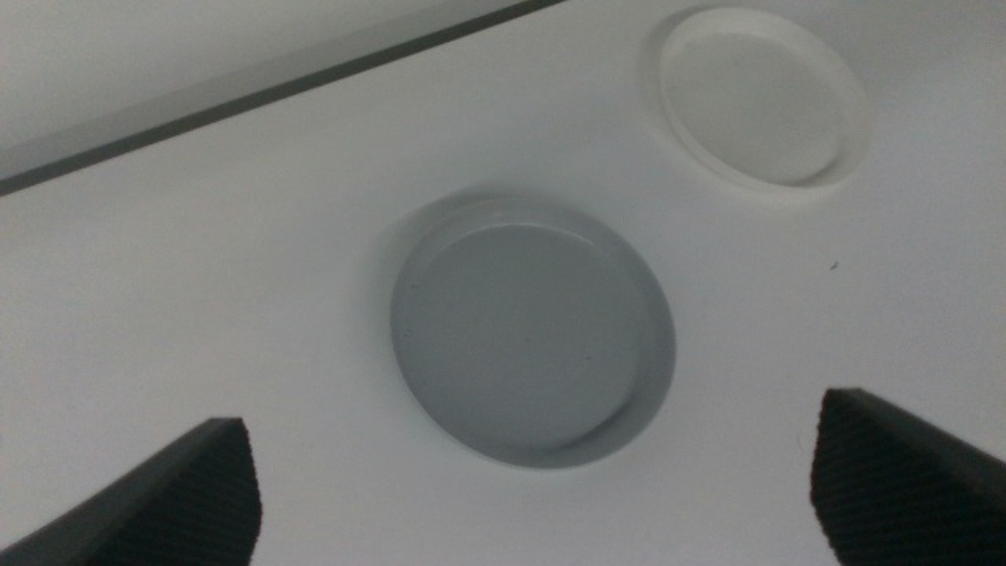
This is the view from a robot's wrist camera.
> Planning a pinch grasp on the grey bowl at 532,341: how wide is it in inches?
7.4 in
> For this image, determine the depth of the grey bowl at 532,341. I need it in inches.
18.0 in
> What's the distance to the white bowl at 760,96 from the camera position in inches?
23.9 in
